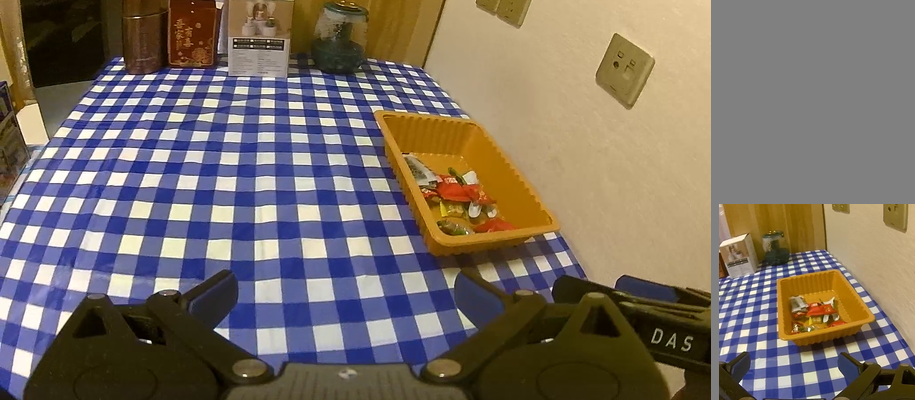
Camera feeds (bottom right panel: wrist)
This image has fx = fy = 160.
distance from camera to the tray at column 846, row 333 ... 38 centimeters
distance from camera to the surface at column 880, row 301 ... 48 centimeters
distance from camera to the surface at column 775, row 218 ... 75 centimeters
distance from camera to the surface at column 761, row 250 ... 82 centimeters
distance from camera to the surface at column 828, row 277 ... 56 centimeters
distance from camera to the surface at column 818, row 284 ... 56 centimeters
